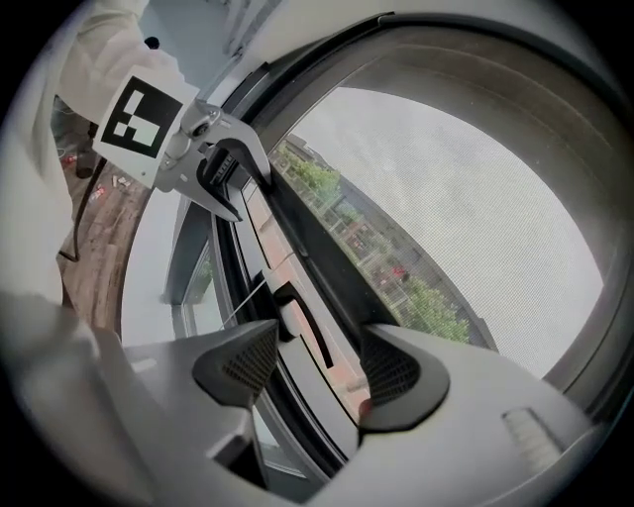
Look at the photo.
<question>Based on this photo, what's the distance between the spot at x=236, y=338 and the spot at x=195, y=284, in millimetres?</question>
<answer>about 866 millimetres</answer>
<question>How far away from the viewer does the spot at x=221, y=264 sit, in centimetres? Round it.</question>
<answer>about 25 centimetres</answer>
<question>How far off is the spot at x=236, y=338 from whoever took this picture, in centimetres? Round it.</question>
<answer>about 6 centimetres</answer>
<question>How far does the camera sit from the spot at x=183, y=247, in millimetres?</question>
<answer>about 506 millimetres</answer>
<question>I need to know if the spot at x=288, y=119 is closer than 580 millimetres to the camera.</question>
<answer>yes</answer>
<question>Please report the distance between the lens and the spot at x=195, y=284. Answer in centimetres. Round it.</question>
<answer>about 65 centimetres</answer>
